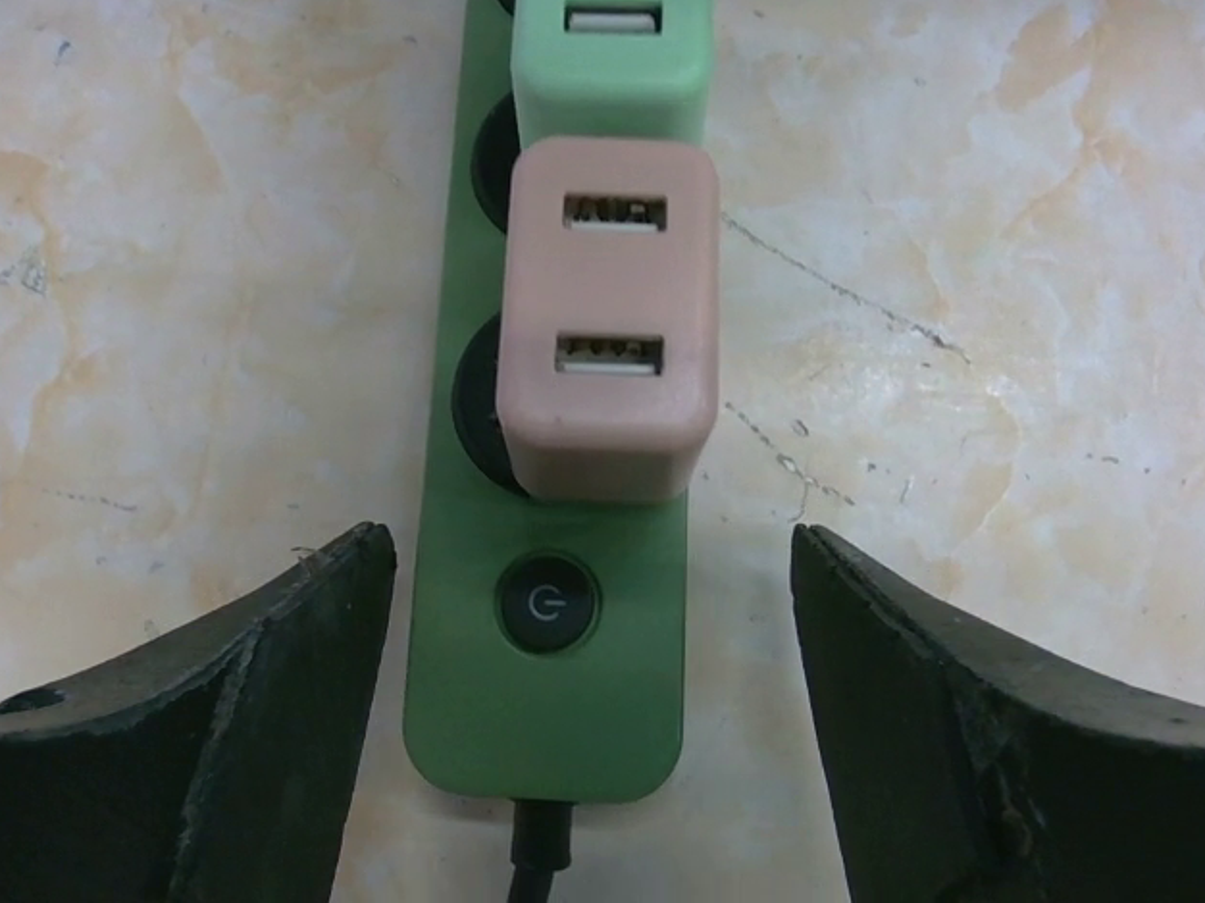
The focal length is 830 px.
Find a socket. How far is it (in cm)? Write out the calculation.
Pixel: (613, 35)
Endpoints: (512, 63), (713, 63)
Size in the image = 713 − 512 = 201 px
Real size ≈ 2.5 cm
Depth = focal length × real size ÷ size in the image = 830 × 2.5 ÷ 201 = 10.3 cm
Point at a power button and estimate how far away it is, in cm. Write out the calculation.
Pixel: (543, 586)
Endpoints: (500, 610), (597, 596)
Size in the image = √((597 − 500)² + (610 − 596)²) = 98 px
Real size ≈ 1.6 cm
Depth = focal length × real size ÷ size in the image = 830 × 1.6 ÷ 98 = 13.6 cm
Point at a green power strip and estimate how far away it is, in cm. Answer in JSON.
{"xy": [532, 724], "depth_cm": 13.2}
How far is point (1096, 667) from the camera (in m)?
0.158
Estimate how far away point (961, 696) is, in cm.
8.3
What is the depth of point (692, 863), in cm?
15.3
